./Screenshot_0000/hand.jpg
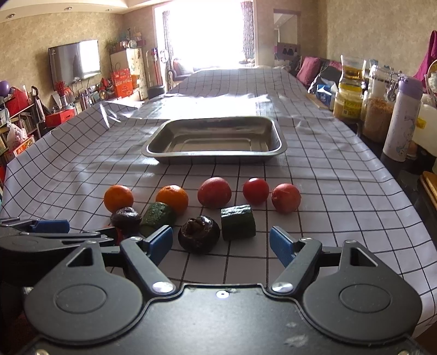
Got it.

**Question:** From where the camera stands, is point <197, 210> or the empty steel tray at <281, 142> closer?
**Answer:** Point <197, 210> is closest.

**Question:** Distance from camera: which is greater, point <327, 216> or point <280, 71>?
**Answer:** The farther one is point <280, 71>.

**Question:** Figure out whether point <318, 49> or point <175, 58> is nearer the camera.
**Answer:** Looks like point <318, 49>.

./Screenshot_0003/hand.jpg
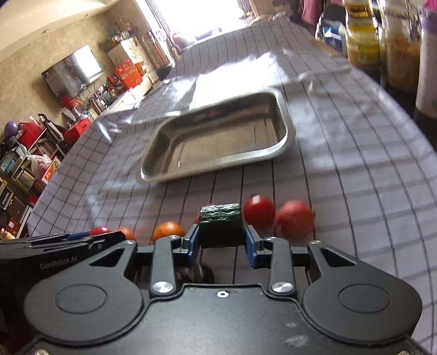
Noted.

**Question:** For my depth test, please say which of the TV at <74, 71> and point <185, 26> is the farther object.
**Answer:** Point <185, 26> is deeper.

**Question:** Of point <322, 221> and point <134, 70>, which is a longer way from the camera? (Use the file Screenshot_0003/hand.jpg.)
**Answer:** Looks like point <134, 70>.

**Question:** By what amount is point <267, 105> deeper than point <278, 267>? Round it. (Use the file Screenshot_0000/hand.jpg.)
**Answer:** It's 39 cm farther away.

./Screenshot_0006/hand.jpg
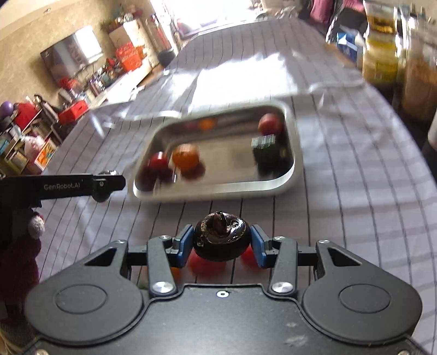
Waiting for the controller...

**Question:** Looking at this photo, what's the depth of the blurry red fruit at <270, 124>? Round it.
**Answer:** Somewhere near 28 cm.

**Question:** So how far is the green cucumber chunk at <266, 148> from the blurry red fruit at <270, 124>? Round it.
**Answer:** That's roughly 5 cm.

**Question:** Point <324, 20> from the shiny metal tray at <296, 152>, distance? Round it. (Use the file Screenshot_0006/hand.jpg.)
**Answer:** They're about 328 cm apart.

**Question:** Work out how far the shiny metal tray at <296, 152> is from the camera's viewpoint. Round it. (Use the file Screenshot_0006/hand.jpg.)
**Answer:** Maybe 24 cm.

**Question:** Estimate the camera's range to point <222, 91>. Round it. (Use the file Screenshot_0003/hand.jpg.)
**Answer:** The camera is 44 cm from point <222, 91>.

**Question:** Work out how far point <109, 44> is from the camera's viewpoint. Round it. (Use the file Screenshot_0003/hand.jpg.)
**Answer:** Approximately 297 cm.

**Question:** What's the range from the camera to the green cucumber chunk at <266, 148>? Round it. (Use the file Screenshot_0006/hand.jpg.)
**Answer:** Roughly 25 cm from the viewpoint.

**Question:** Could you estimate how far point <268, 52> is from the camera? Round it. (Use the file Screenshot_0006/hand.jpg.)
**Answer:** About 55 cm from the camera.

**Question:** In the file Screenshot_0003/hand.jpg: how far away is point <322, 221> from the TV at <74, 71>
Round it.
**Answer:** 393 cm or so.

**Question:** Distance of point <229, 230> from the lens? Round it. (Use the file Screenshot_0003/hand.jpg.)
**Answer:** Depth: 12 cm.

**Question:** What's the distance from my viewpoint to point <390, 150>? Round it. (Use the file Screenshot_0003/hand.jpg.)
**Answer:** Around 20 cm.

